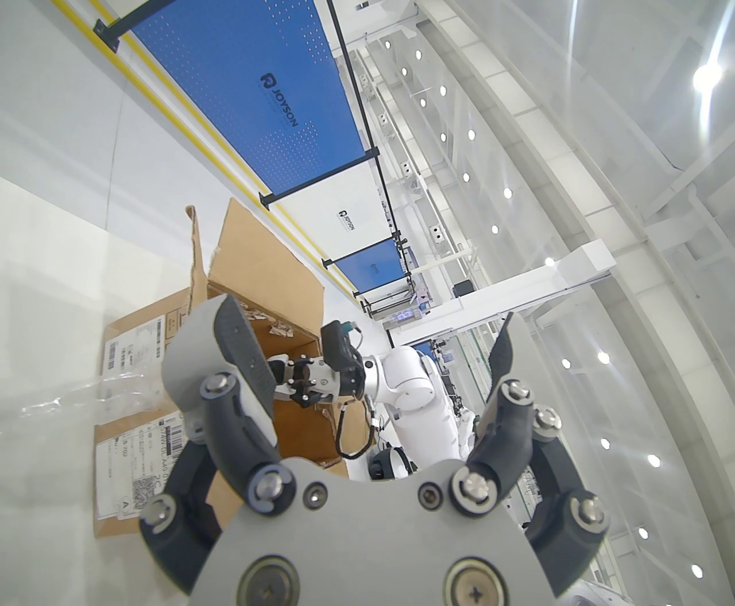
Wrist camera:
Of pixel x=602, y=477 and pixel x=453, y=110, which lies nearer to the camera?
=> Pixel x=602, y=477.
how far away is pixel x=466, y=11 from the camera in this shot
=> 595 centimeters.
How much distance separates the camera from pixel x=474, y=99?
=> 629 centimeters.
